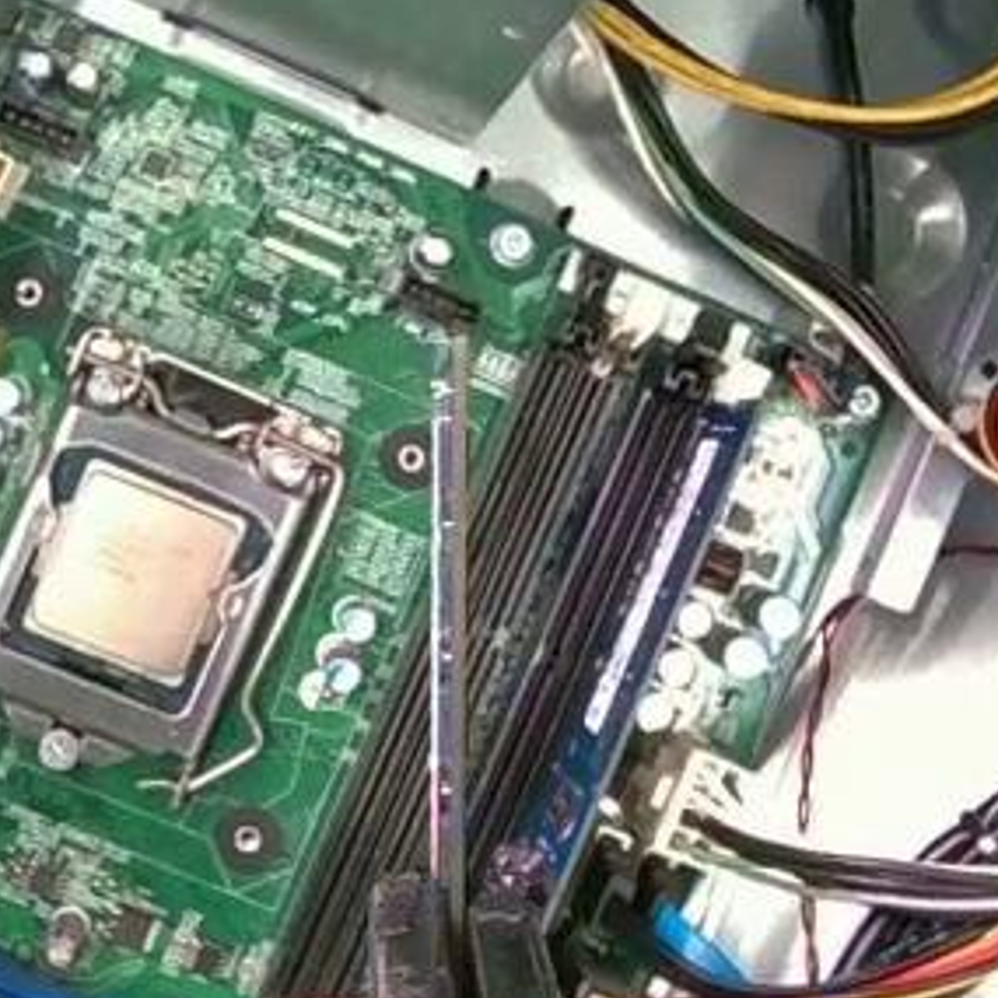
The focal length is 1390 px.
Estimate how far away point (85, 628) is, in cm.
24.5
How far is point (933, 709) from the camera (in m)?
0.280
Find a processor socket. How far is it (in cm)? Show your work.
Pixel: (169, 534)
Edges: (80, 736), (225, 383)
Apparent size = √((225 - 80)² + (736 - 383)²) = 382 px
Real size ≈ 6.8 cm
Depth = focal length · real size / apparent size = 1390 · 6.8 / 382 = 24.7 cm
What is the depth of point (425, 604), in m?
0.253
